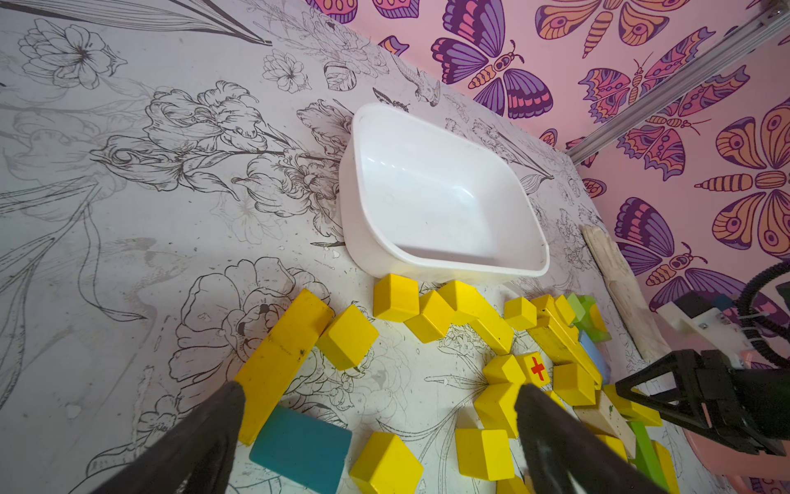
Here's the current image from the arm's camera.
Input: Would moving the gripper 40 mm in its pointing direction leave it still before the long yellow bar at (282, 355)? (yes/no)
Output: Yes
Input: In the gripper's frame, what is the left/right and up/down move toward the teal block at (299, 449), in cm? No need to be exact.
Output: To center the teal block at (299, 449) on the tool axis, the gripper moves 5 cm left and 8 cm down.
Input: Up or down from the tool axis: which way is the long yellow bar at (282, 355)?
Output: In the gripper's own frame, pointing straight at the long yellow bar at (282, 355) requires the gripper to move down.
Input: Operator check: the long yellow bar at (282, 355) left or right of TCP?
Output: The long yellow bar at (282, 355) lies to the gripper's left.
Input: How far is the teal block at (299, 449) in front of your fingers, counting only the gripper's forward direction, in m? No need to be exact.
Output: The fingertips would draw level with the teal block at (299, 449) after a forward move of 0.03 m.
